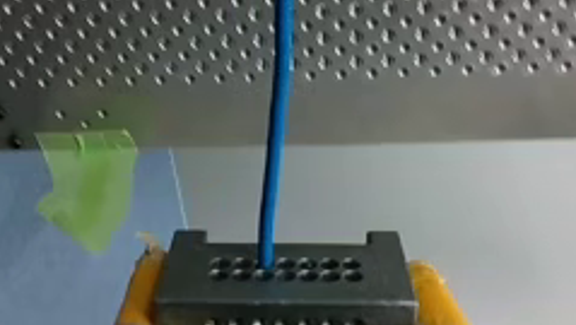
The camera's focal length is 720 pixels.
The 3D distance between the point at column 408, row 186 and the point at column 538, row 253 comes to 0.191 m.
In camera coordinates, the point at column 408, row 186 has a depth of 0.786 m.
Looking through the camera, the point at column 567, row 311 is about 0.912 m away.
